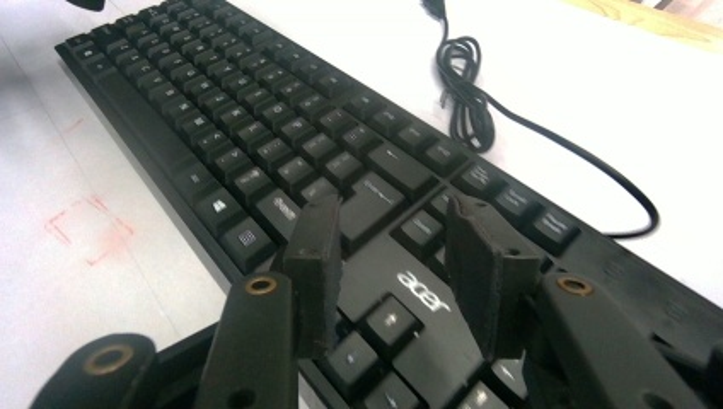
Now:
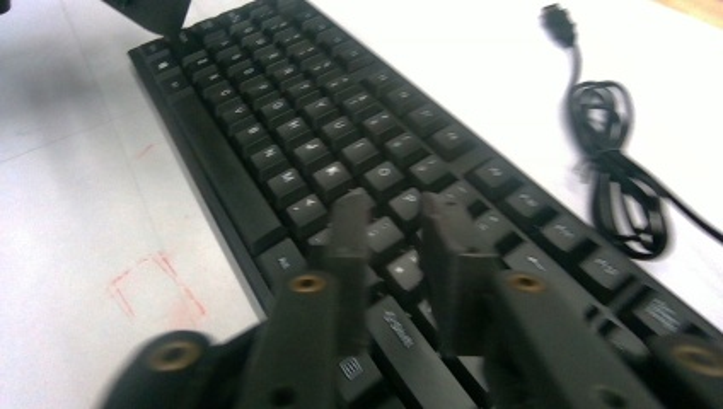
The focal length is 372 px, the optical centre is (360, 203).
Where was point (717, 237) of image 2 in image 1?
[516, 119]
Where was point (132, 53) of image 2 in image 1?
[58, 48]
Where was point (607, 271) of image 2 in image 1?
[444, 154]
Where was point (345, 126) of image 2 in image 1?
[247, 82]
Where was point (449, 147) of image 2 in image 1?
[330, 87]
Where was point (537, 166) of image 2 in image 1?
[411, 103]
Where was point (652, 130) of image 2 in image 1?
[503, 71]
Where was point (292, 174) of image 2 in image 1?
[202, 119]
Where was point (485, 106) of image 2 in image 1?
[371, 65]
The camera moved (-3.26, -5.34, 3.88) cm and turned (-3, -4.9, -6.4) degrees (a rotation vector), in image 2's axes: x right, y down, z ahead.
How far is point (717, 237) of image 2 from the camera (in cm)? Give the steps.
Same point in image 1: (516, 119)
Lens distortion: small
Without the rotation = (516, 119) rotated by (3, 4.9, 6.4) degrees = (567, 115)
Parallax in x = 567 - 717 = -150 px
Pixels from centre = 567 - 360 = 207 px
Depth = (focal length * move right - pixels from centre * move ahead) / parallax = (372 * (-3.26) - 207 * 3.88) / (-150) = (-1212.72 - 803.16) / (-150) = -2015.88 / (-150) = 13.4 cm
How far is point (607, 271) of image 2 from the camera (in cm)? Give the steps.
Same point in image 1: (444, 154)
Lens distortion: small
Without the rotation = (444, 154) rotated by (3, 4.9, 6.4) degrees = (485, 144)
Parallax in y = 144 - 271 = -127 px
Pixels from centre = 144 - 203 = -59 px
Depth = (focal length * move down - pixels from centre * move ahead) / parallax = (372 * (-5.34) - (-59) * 3.88) / (-127) = (-1986.48 - (-228.92)) / (-127) = -1757.56 / (-127) = 13.8 cm
